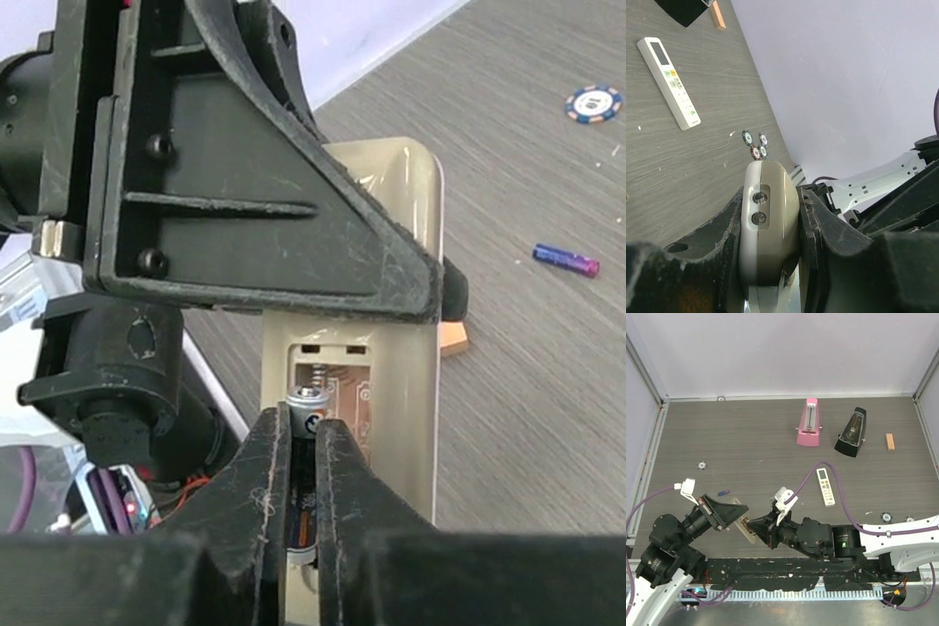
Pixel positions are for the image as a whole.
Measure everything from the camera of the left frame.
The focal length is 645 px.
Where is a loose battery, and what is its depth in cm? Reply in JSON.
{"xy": [566, 262], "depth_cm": 42.6}
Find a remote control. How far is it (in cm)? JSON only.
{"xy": [406, 192], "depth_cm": 16.2}
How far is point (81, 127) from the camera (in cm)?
16.5
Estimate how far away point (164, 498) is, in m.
0.420
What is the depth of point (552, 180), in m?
0.474
